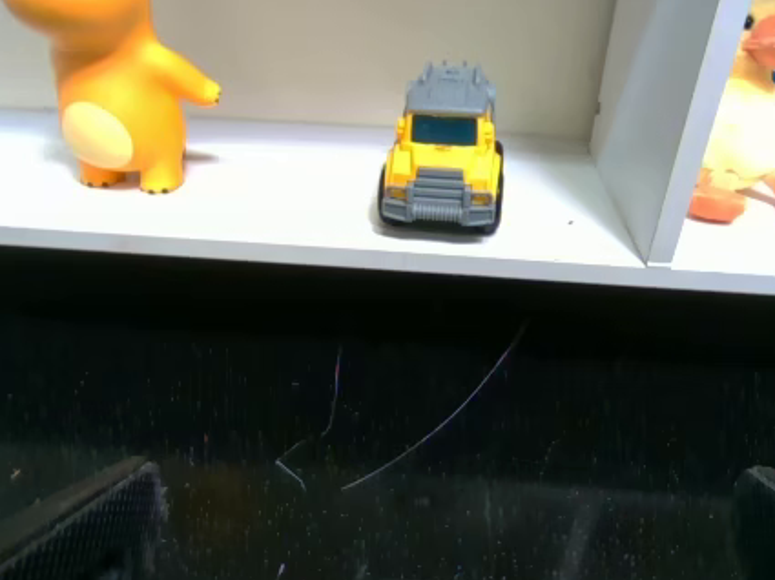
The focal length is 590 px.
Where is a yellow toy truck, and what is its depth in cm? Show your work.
Position in the image: (442, 183)
Opposite edges: (396, 141), (501, 152)
Size in pixels = √((501 − 396)² + (152 − 141)²) = 106 px
Real size ≈ 5.3 cm
Distance from the camera = focal length × real size ÷ size in pixels = 590 × 5.3 ÷ 106 = 29.5 cm
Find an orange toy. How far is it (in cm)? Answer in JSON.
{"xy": [124, 77], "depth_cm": 31.0}
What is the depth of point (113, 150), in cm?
32.4
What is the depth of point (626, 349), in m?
0.392
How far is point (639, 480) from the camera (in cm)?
29.9
